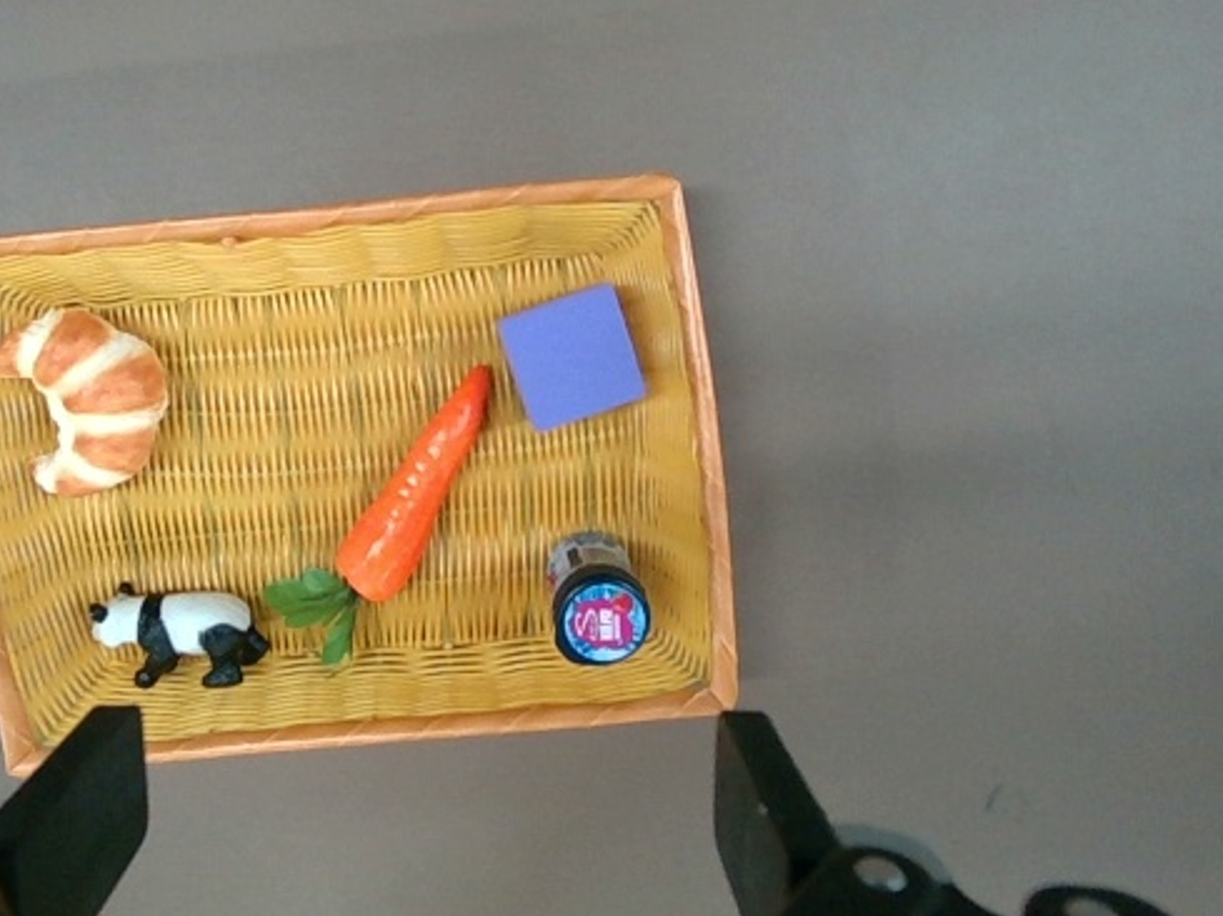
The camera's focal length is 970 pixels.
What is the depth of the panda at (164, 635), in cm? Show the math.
Real size ≈ 9.2 cm
Edges: (96, 635), (263, 635)
Size in the image = 263 - 96 = 167 px
Distance = focal length · real size / size in the image = 970 · 9.2 / 167 = 53.4 cm
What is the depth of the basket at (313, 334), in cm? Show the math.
Real size ≈ 27.7 cm
Edges: (301, 210), (353, 740)
Size in the image = √((353 - 301)² + (740 - 210)²) = 533 px
Distance = focal length · real size / size in the image = 970 · 27.7 / 533 = 50.4 cm
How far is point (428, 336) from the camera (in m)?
0.550
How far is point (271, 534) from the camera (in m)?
0.561
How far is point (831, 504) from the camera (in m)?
0.566
